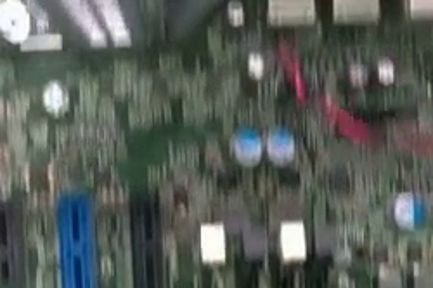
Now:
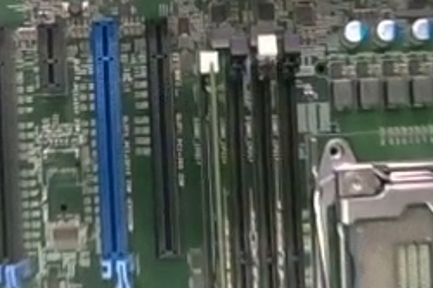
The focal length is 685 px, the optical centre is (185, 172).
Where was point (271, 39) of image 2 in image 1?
[297, 229]
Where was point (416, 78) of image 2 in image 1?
out of view
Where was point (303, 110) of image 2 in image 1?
out of view
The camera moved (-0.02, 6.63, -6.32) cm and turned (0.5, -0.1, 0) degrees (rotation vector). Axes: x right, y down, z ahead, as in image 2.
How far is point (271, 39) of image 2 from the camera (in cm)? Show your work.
Match in image 1: (297, 229)
Lens distortion: small
With the camera's turn undone = (297, 229) rotated by (-0.5, 0.1, 0) degrees = (298, 235)
Shift in y = 235 − 39 = 196 px
Pixels from centre = 235 − 172 = 63 px
Depth = (focal length × move down − pixels from centre × move ahead) / shift = (685 × 6.63 − 63 × (-6.32)) / 196 = (4541.55 − (-398.16)) / 196 = 4939.71 / 196 = 25.2 cm
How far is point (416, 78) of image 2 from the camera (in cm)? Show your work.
Match in image 1: out of view, so can't triangulate
Estimated depth ≈ 26.1 cm
